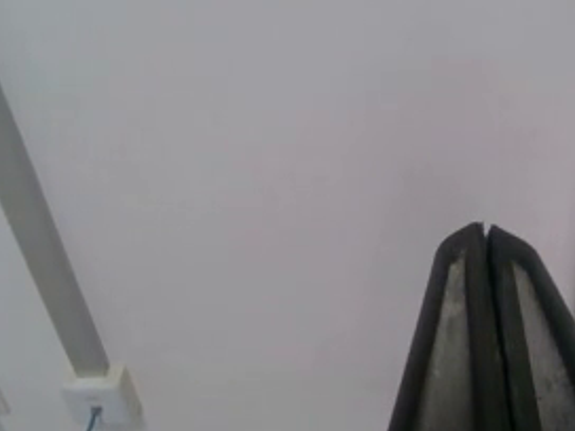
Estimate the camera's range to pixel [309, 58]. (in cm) About 70.6 centimetres
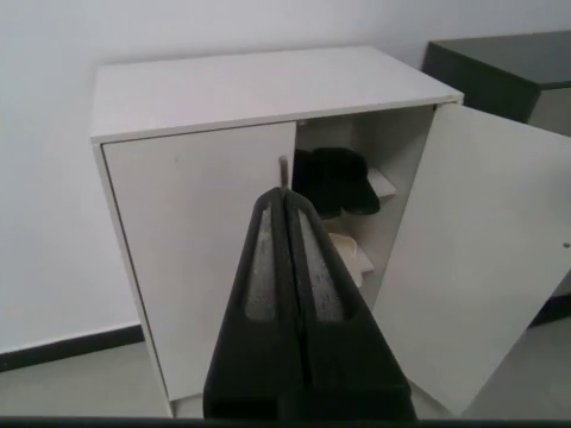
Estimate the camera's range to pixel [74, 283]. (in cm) About 98.1 centimetres
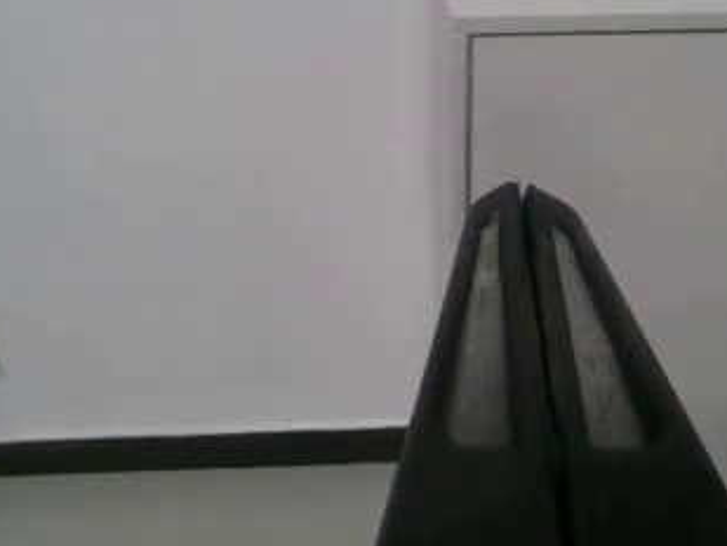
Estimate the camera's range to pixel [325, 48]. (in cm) About 79.6 centimetres
